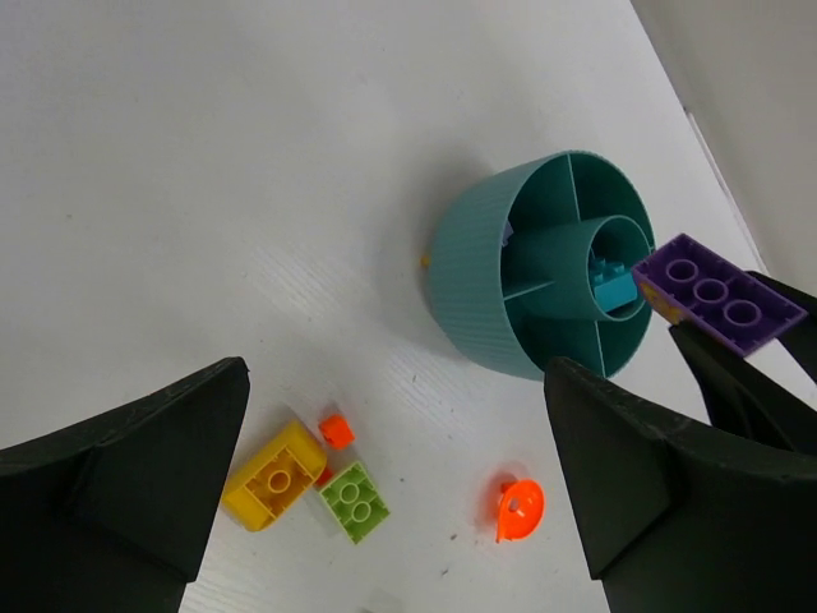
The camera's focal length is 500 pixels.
If a gripper meant to grasp the rightmost of the lime green brick seen at [352, 498] or the purple brick seen at [684, 280] in the image slipped onto the other one, which did it end up grasping?
Answer:
the lime green brick
If you pan a magnifier upward starting at the photo's bottom edge, which of the lime green brick seen at [352, 498] or the purple brick seen at [684, 280] does it pass over first?
Answer:
the lime green brick
If a tracker's offset is estimated x minus true x (rightward positive), and it put the estimate on the purple brick seen at [684, 280] when the truth was the lime green brick seen at [352, 498], is the offset negative or positive?
Answer:
positive
